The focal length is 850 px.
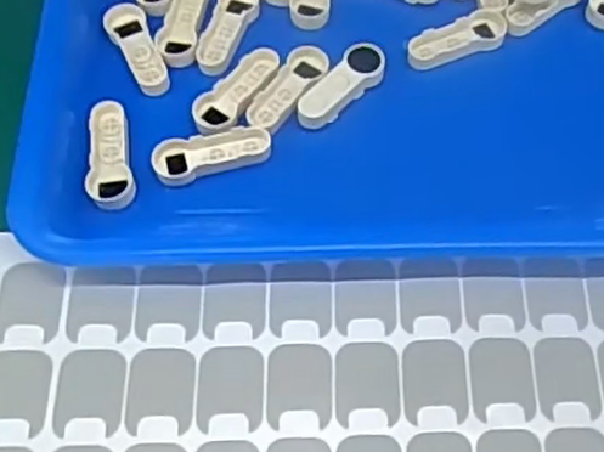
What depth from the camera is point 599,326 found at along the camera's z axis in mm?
335

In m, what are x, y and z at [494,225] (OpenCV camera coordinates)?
(0.084, 0.000, 0.364)

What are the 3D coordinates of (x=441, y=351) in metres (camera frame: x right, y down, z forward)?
(0.055, 0.050, 0.331)

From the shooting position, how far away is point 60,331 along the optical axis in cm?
34.2

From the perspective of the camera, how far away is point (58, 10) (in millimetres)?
398

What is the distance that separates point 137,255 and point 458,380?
13.9 cm

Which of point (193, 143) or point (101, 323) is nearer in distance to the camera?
point (101, 323)

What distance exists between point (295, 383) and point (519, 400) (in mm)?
87

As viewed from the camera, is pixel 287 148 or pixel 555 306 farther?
pixel 287 148

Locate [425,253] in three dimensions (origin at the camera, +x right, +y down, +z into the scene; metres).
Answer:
(0.052, 0.011, 0.352)

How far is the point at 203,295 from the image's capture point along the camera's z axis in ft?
1.138

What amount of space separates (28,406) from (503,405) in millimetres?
180

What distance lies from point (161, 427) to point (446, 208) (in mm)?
152

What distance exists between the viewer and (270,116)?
1.253 ft

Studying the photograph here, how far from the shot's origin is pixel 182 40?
16.02 inches

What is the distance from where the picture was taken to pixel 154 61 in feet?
1.309

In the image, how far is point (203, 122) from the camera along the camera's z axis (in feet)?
1.259

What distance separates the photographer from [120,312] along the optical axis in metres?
0.343

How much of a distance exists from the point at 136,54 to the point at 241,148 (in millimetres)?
70

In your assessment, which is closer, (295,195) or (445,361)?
(445,361)

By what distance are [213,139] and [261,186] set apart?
3.0cm
